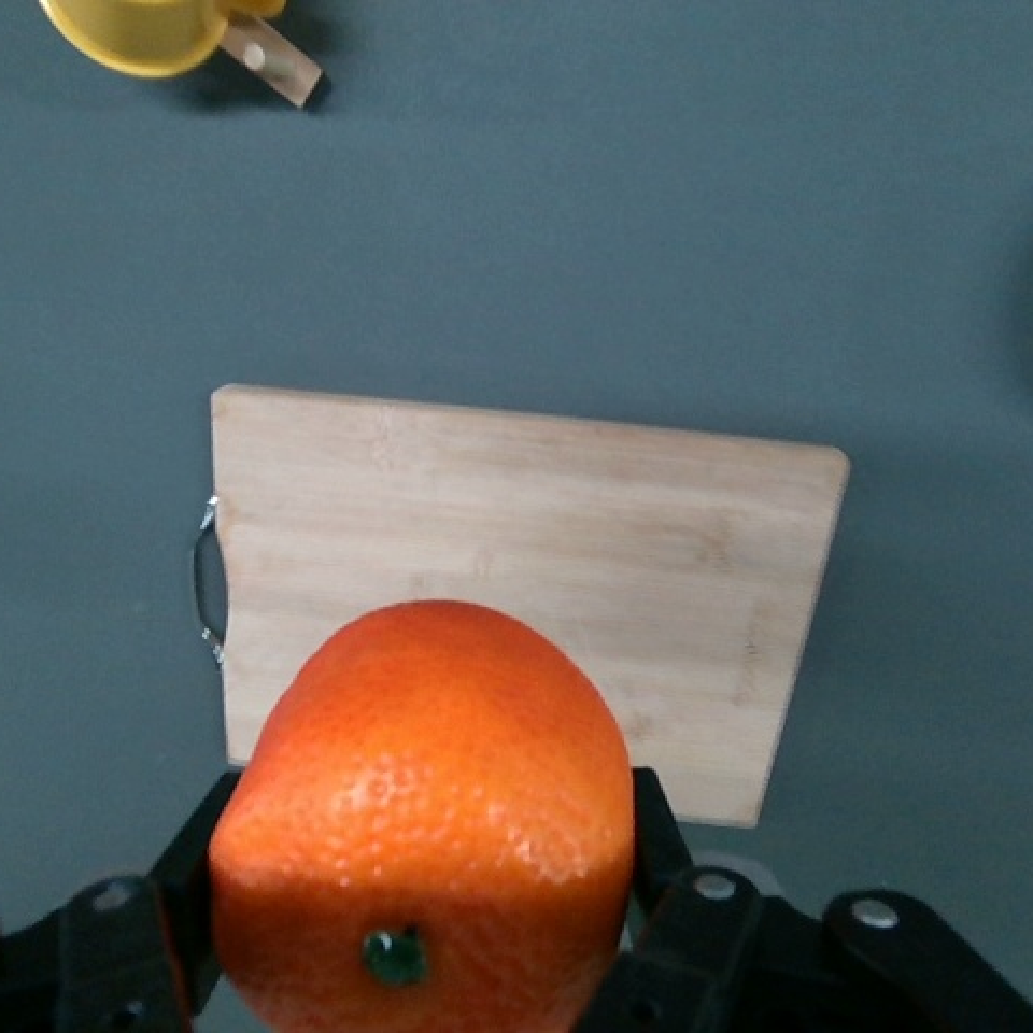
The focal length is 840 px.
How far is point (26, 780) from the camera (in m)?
0.55
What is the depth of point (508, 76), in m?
0.38
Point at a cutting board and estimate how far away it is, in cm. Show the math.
Location: (661, 549)
Edge pixels: (224, 573), (803, 638)
Apparent span = √((803 − 224)² + (638 − 573)²) = 583 px
Real span ≈ 32.8 cm
Depth = focal length × real span / apparent span = 840 × 32.8 / 583 = 47.3 cm
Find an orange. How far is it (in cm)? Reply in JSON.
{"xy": [422, 851], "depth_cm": 11.2}
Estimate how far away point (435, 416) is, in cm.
43.1
